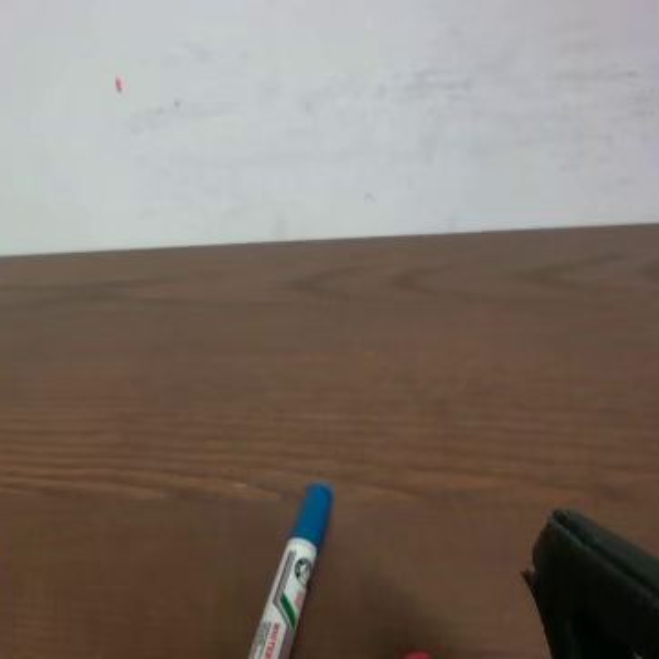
How deep is the blue cap near (317, 500) relative to the fingertips, in the gripper's pointing direction in m? Leave out the unit.
0.164

How would you describe where the blue marker near (290, 586) is, relative to the fingers, on all three gripper axes in m? Leave out the unit. Use signs: + is right and down and forward.
(0.017, 0.142, 0.113)

In the left-right direction, how far is the blue cap near (317, 500) from the fingers in m? Leave out the unit. Positive means right.
0.033

